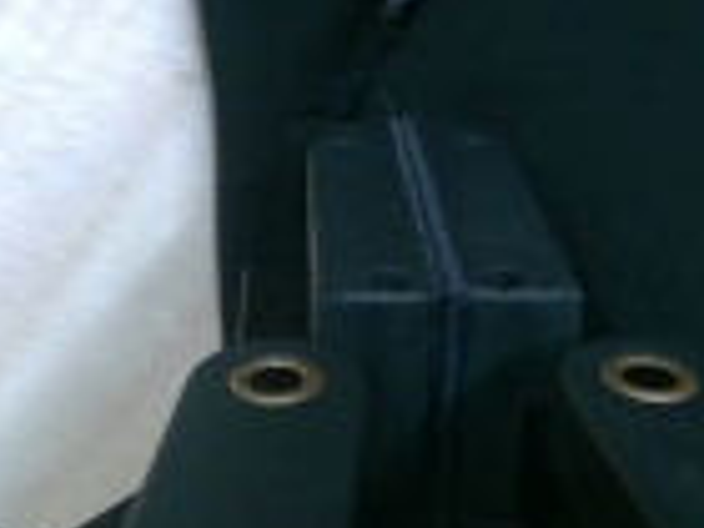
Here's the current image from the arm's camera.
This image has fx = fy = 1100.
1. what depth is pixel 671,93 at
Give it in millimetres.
112 mm
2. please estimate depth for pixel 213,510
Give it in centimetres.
6.4 cm
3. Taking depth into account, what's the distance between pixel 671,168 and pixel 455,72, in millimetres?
23 mm
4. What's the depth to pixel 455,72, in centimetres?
11.1 cm
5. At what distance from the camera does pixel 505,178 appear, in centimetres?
9.8 cm
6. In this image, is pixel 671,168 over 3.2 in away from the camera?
Yes
